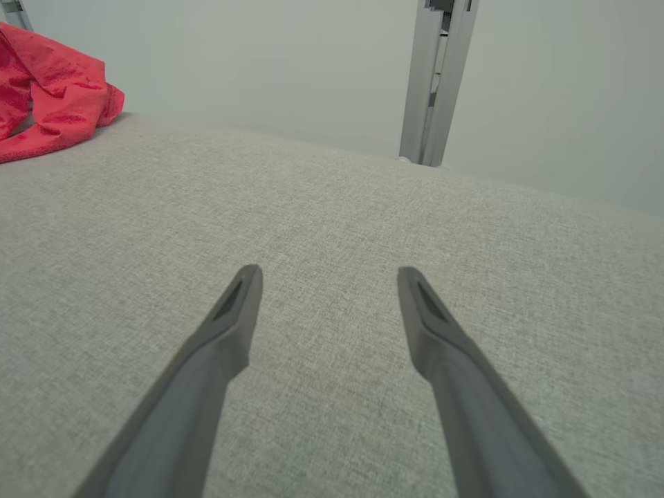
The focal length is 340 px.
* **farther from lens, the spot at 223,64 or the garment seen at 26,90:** The spot at 223,64.
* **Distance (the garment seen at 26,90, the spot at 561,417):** 0.542 meters.
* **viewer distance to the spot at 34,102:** 0.344 meters.
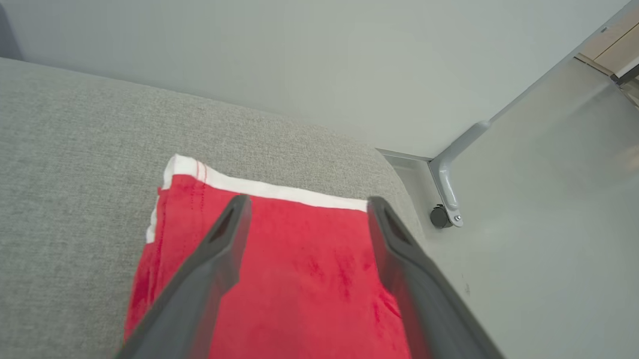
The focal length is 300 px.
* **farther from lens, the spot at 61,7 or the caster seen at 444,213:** The caster seen at 444,213.
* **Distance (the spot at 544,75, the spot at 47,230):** 0.804 meters.
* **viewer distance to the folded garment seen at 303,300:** 0.144 meters.
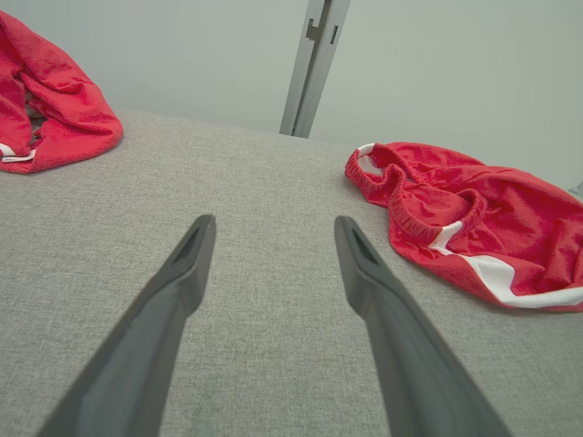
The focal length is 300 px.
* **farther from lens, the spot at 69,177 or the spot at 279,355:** The spot at 69,177.
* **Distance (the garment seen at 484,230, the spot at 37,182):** 0.388 meters.
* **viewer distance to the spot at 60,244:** 0.187 meters.
